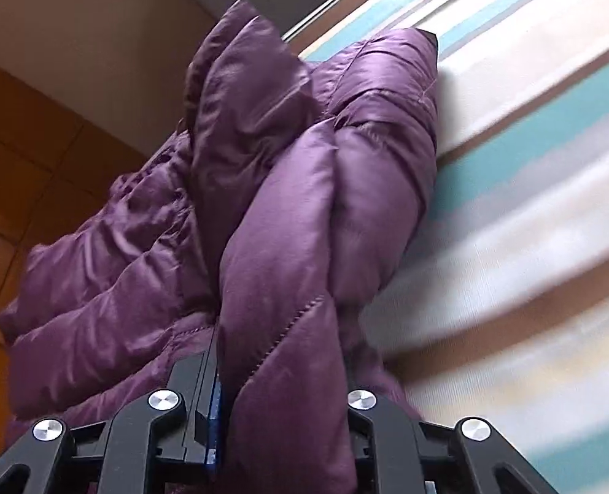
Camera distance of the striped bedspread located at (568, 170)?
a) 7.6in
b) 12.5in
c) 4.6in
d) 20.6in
c
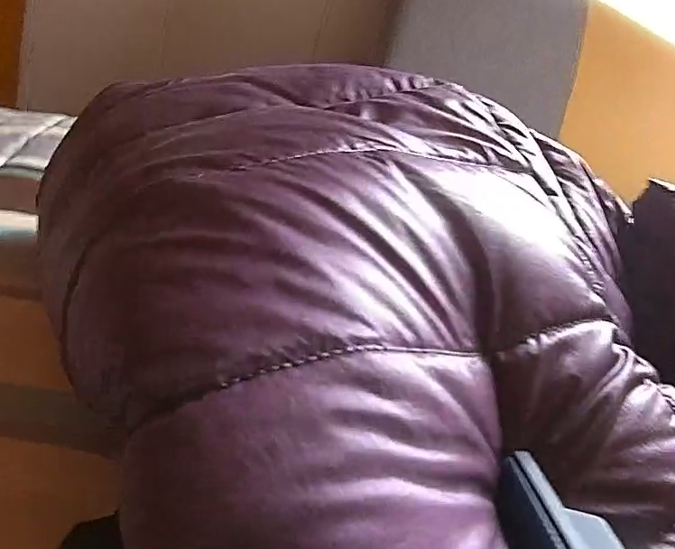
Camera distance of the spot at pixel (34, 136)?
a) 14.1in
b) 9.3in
a
